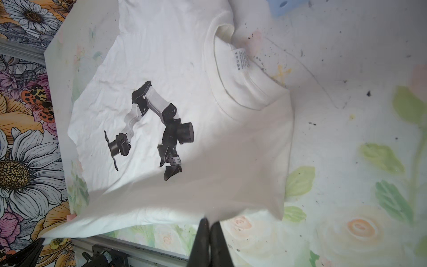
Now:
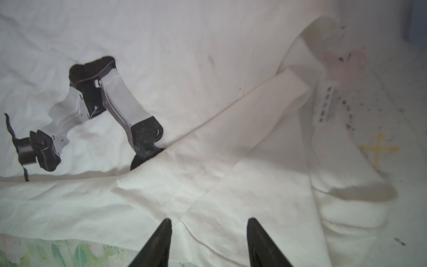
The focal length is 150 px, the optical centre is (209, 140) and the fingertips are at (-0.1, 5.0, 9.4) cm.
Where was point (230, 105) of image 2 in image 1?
[202, 81]
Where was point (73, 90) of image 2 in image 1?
[134, 104]
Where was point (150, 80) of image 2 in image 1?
[167, 84]
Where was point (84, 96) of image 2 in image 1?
[139, 105]
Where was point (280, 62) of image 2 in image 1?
[213, 51]
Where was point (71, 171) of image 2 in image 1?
[135, 150]
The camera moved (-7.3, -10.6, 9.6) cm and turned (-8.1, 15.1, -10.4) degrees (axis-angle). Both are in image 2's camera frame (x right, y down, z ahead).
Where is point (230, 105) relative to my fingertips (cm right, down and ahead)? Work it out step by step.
Match in image 1: (202, 81)
Lens distortion: small
Corrected for the turn = (202, 81) rotated by (8.1, -15.1, 10.4) degrees = (173, 48)
Parallax in x = 173 - 230 = -57 px
Pixels from centre = 173 - 209 = -36 px
Depth = (focal length · move right - pixels from centre · move ahead) / parallax = (150 · (-7.3) - (-36) · 9.6) / (-57) = (-1095 - (-345.6)) / (-57) = -749.4 / (-57) = 13.1 cm
Right of the camera ≈ 1.8 cm
Down from the camera ≈ -2.9 cm
From the fingertips = (right, down, depth) - fingertips = (1.8, -2.9, 13.1) - (-0.1, 5.0, 9.4) = (1.9, -7.9, 3.7) cm
Between the fingers? no
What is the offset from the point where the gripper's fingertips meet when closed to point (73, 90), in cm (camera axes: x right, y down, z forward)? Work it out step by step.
Match in image 1: (134, 104)
Lens distortion: small
Corrected for the turn = (134, 104) rotated by (8.1, -15.1, 10.4) degrees = (82, 50)
Parallax in y = 50 - 90 = -40 px
Pixels from centre = 50 - 140 = -90 px
Depth = (focal length · move down - pixels from centre · move ahead) / parallax = (150 · (-10.6) - (-90) · 9.6) / (-40) = (-1590 - (-864)) / (-40) = -726 / (-40) = 18.1 cm
Right of the camera ≈ -16.5 cm
Down from the camera ≈ -5.7 cm
From the fingertips = (right, down, depth) - fingertips = (-16.5, -5.7, 18.1) - (-0.1, 5.0, 9.4) = (-16.4, -10.7, 8.7) cm
Between the fingers? no
